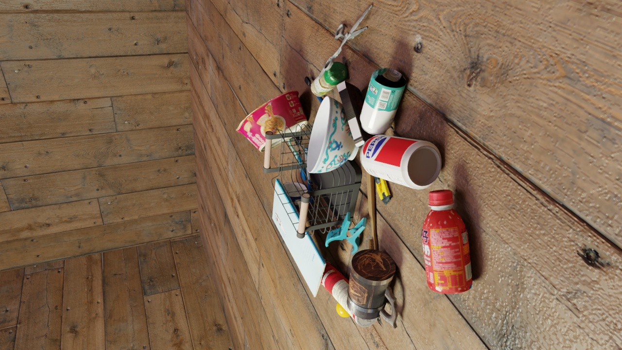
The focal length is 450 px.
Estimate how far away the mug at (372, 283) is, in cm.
82.2
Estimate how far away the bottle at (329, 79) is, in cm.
91.0
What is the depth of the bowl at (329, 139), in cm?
82.8
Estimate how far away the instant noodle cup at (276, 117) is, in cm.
108.7
